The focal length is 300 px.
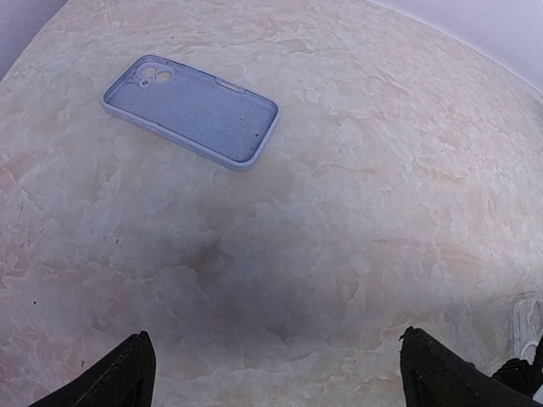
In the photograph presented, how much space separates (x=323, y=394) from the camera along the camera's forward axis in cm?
17.5

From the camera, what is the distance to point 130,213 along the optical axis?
20.0cm

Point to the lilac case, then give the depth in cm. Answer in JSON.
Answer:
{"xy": [192, 110], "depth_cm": 23.9}

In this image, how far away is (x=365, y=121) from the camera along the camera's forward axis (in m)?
0.276

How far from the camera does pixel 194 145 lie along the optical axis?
0.719 ft

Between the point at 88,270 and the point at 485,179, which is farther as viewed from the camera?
the point at 485,179

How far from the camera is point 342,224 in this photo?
8.96 inches

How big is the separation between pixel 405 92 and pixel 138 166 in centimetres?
29.4

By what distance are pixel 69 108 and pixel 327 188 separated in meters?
0.243

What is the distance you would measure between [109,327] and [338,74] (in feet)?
1.027

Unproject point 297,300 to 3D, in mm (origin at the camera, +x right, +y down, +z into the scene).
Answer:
(17, 66, 199)

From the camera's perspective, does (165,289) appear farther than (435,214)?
No

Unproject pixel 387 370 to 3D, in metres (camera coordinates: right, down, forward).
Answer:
(0.085, 0.123, 0.188)

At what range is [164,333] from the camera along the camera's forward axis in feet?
0.570

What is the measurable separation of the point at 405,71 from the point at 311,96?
0.505ft

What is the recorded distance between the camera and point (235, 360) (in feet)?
0.575

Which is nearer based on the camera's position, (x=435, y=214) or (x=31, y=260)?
(x=31, y=260)

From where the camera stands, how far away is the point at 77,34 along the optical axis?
26.1cm
